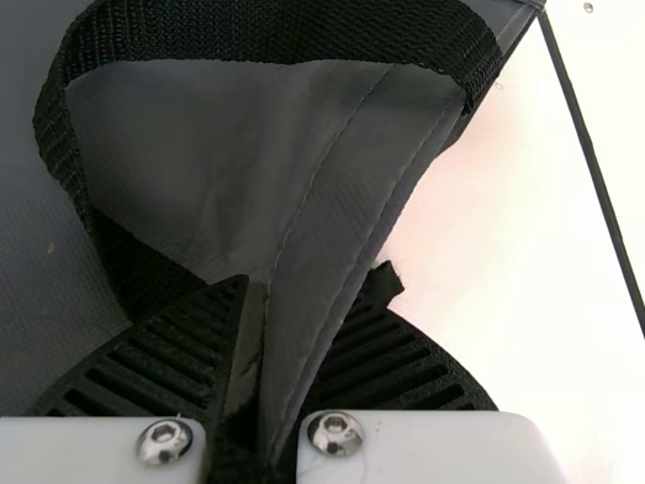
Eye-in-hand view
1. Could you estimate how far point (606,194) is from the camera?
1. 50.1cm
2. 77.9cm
1
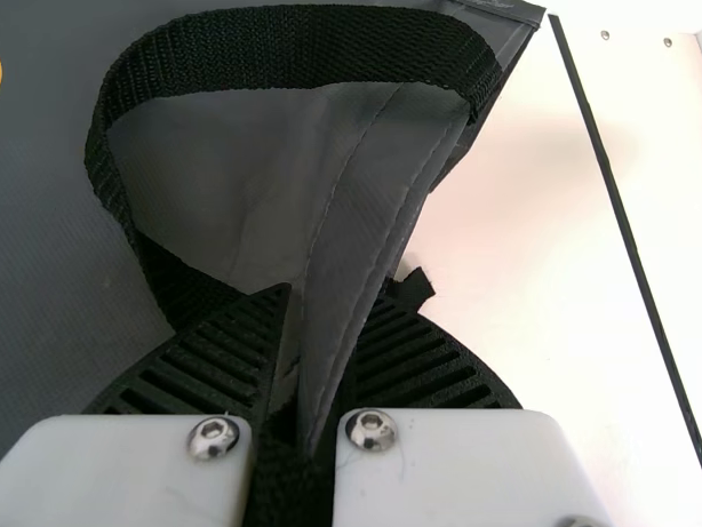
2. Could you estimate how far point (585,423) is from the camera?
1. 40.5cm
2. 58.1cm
1
